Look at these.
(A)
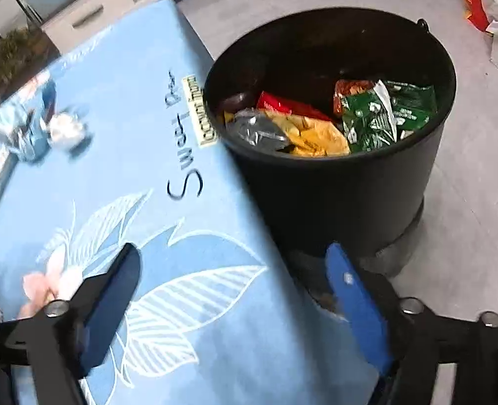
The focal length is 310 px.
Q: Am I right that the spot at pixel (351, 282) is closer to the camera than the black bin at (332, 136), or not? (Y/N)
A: Y
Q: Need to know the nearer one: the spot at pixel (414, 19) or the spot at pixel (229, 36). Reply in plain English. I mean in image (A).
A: Of the spot at pixel (414, 19) and the spot at pixel (229, 36), the shallower in depth is the spot at pixel (414, 19).
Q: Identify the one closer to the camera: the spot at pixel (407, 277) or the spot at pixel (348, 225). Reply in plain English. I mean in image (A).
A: Comparing how far the spot at pixel (407, 277) and the spot at pixel (348, 225) are from the camera, the nearer is the spot at pixel (348, 225).
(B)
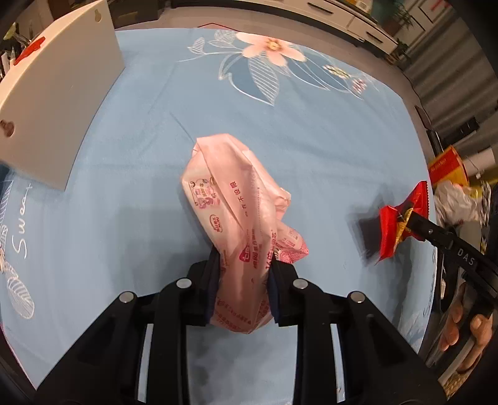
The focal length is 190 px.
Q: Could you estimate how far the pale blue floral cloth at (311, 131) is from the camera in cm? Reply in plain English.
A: Seen from the camera, the pale blue floral cloth at (311, 131) lies at a depth of 19.0 centimeters.
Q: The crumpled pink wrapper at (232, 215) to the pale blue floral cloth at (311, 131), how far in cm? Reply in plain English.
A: As the crow flies, the crumpled pink wrapper at (232, 215) to the pale blue floral cloth at (311, 131) is 14.2 centimeters.
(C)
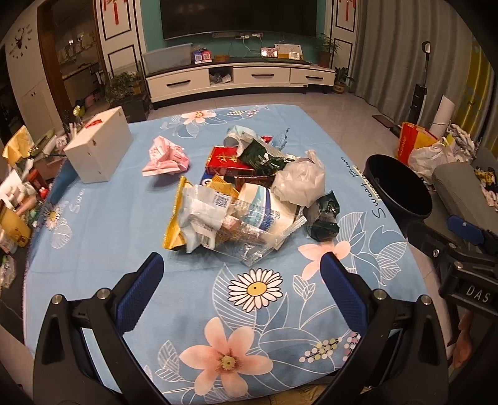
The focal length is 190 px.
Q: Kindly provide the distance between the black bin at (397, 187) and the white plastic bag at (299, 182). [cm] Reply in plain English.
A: The white plastic bag at (299, 182) lies at a distance from the black bin at (397, 187) of about 44.5 centimeters.
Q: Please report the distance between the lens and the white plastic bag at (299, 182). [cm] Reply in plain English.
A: The white plastic bag at (299, 182) sits 23.6 centimeters from the camera.
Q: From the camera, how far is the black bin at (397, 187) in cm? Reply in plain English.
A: Seen from the camera, the black bin at (397, 187) lies at a depth of 43.5 centimeters.
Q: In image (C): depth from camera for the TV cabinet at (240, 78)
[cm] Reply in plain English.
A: From the lens, the TV cabinet at (240, 78) is about 162.6 centimeters away.
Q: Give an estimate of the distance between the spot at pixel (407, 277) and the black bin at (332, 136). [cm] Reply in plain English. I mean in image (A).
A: The straight-line distance between the spot at pixel (407, 277) and the black bin at (332, 136) is 37.2 centimeters.
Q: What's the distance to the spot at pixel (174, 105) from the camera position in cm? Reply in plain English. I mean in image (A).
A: The spot at pixel (174, 105) appears at a camera distance of 27.7 centimeters.
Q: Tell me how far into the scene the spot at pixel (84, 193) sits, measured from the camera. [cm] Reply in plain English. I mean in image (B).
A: The spot at pixel (84, 193) appears at a camera distance of 13.3 centimeters.
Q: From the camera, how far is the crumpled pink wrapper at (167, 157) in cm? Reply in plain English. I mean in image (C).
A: The camera is separated from the crumpled pink wrapper at (167, 157) by 35.8 centimeters.
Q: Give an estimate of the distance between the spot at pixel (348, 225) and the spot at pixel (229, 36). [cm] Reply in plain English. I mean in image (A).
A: The real-world distance between the spot at pixel (348, 225) and the spot at pixel (229, 36) is approximately 116.6 centimeters.
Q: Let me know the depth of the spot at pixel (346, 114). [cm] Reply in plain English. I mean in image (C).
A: The z-distance from the camera to the spot at pixel (346, 114) is 156.5 centimeters.
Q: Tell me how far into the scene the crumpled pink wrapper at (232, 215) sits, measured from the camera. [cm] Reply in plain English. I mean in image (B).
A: The crumpled pink wrapper at (232, 215) has a depth from the camera of 11.1 centimeters.
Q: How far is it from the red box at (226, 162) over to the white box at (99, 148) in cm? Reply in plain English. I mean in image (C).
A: From the red box at (226, 162) to the white box at (99, 148) it is 30.3 centimeters.
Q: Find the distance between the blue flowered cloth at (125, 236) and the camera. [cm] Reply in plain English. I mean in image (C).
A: From where the picture was taken, the blue flowered cloth at (125, 236) is about 28.7 centimeters away.
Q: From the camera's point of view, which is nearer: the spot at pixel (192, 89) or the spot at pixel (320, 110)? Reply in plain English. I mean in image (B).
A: Between the spot at pixel (192, 89) and the spot at pixel (320, 110), the one closer to the camera is the spot at pixel (192, 89).
